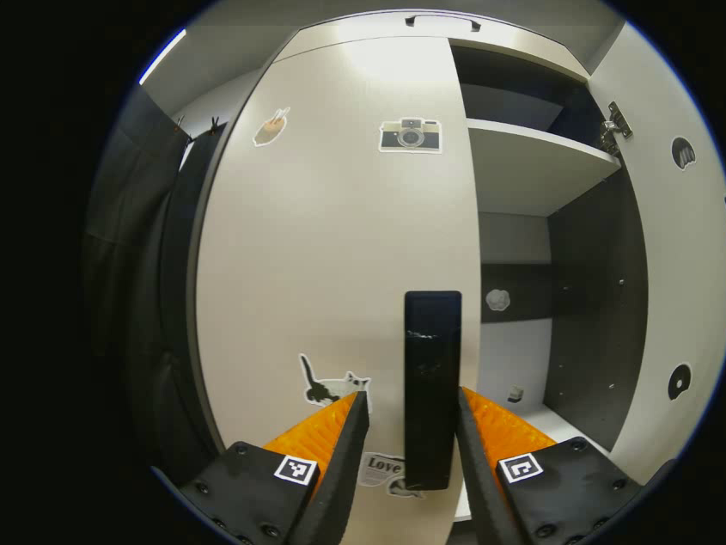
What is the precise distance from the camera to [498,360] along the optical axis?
0.387m

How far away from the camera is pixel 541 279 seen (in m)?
0.387

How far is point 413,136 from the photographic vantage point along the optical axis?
183mm

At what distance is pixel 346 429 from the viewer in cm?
10.3

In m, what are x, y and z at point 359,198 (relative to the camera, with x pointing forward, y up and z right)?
(0.183, 0.058, -0.004)

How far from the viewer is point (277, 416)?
0.173 metres

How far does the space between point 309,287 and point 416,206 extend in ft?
0.306

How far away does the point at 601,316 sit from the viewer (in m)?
0.252

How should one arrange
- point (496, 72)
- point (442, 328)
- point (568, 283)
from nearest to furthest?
point (442, 328)
point (496, 72)
point (568, 283)

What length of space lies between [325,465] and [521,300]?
421mm

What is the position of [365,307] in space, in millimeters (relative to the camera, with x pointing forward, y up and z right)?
(172, -25, 1)

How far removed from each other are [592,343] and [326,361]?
34.8 centimetres

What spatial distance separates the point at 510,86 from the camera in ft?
0.868

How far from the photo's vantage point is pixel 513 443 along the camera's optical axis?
74 millimetres

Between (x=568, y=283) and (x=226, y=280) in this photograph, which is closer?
(x=226, y=280)

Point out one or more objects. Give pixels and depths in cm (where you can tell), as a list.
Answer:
- sticker (381, 467)
- black handle (431, 387): 12.5 cm
- square black-and-white coded marker (296, 469)

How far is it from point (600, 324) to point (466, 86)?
42.7 cm

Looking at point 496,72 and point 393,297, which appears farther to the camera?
point 496,72
